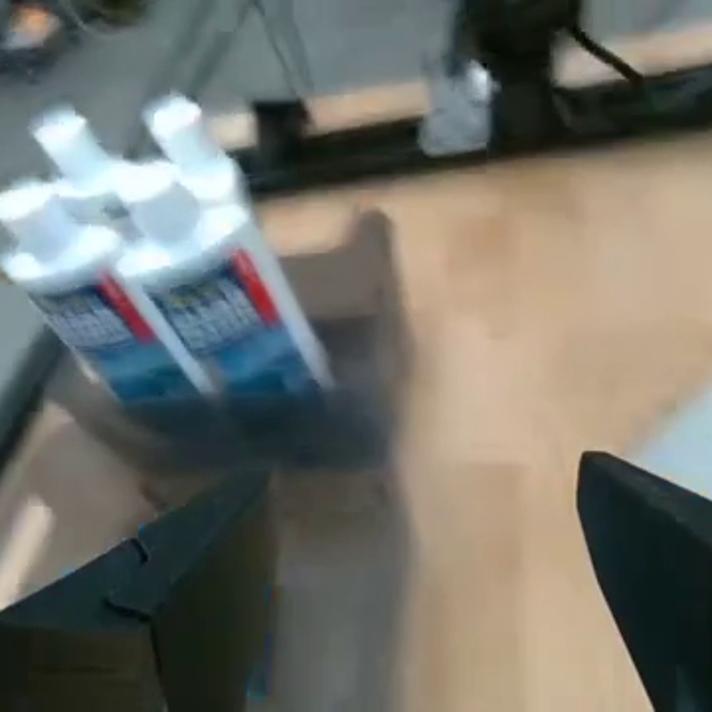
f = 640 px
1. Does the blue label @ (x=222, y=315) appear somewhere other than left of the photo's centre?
no
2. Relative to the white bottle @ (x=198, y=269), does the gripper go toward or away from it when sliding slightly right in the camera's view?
away from
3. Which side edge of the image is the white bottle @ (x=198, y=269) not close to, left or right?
right
